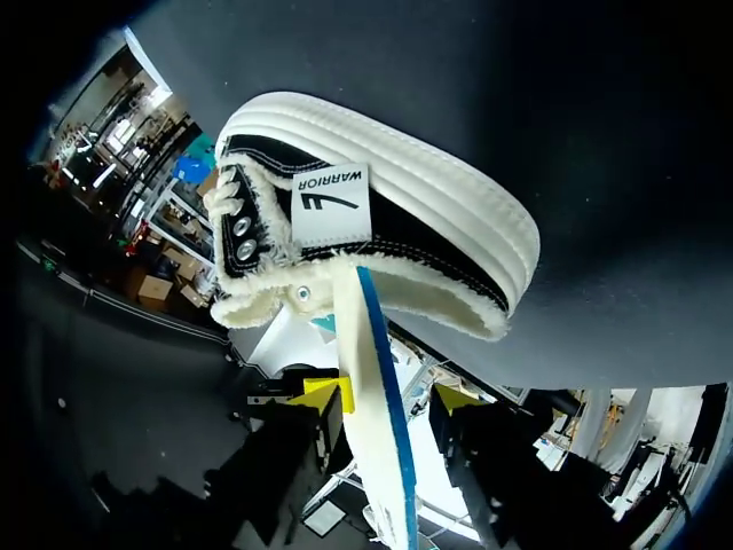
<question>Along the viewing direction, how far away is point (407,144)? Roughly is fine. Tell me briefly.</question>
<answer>From the lens, point (407,144) is about 92mm away.</answer>
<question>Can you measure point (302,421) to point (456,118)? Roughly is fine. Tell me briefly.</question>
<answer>Measured point to point, point (302,421) and point (456,118) are 121mm apart.</answer>
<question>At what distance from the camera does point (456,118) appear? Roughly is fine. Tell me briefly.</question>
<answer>The range from the camera to point (456,118) is 71mm.</answer>
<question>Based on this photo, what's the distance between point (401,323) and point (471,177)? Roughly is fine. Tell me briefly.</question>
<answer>The segment joining point (401,323) and point (471,177) has a length of 677mm.</answer>
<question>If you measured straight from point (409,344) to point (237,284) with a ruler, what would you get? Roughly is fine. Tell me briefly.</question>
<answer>From point (409,344) to point (237,284) it is 1442mm.</answer>
